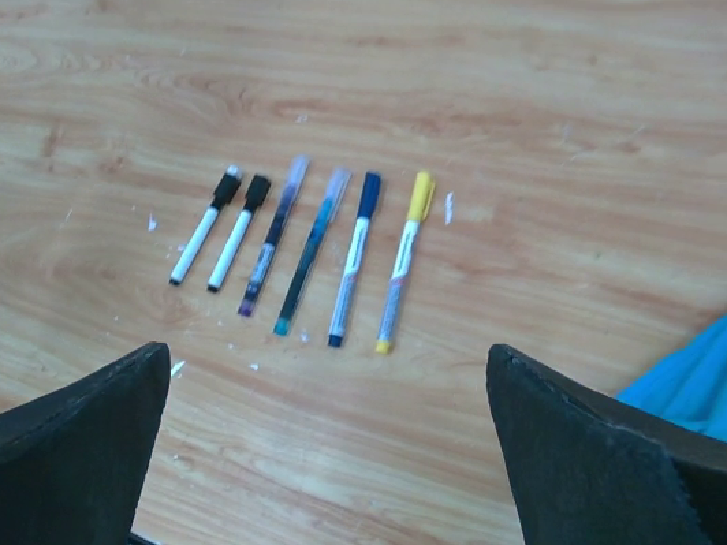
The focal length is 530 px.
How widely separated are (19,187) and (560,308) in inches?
19.77

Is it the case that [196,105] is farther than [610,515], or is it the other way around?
[196,105]

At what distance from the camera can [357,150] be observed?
1.442 ft

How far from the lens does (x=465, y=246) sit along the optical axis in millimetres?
391

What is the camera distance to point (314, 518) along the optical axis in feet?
1.121

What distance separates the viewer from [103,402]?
103 mm

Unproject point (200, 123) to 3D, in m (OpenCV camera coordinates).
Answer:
(-0.151, -0.137, 0.484)

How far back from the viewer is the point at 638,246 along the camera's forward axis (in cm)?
36.8

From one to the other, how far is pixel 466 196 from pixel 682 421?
201mm

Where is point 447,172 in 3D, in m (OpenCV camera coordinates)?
(0.064, -0.077, 0.416)

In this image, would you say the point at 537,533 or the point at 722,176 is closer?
the point at 537,533

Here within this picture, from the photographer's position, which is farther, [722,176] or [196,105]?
[196,105]

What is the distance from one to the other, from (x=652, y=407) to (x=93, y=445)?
0.302 meters

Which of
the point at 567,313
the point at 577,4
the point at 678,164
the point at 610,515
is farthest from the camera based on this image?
the point at 577,4

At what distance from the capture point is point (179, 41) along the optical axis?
53.0cm

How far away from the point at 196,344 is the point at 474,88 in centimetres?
30.3

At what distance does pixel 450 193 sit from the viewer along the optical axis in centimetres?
40.9

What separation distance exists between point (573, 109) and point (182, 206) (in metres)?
0.326

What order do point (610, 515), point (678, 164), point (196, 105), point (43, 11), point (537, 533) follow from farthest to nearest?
point (43, 11) > point (196, 105) > point (678, 164) > point (537, 533) > point (610, 515)

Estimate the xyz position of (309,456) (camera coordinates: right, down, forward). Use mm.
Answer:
(-37, 126, 357)

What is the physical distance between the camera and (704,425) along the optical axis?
28.3 cm

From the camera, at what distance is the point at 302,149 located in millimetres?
451

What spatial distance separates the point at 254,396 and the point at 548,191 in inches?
10.22
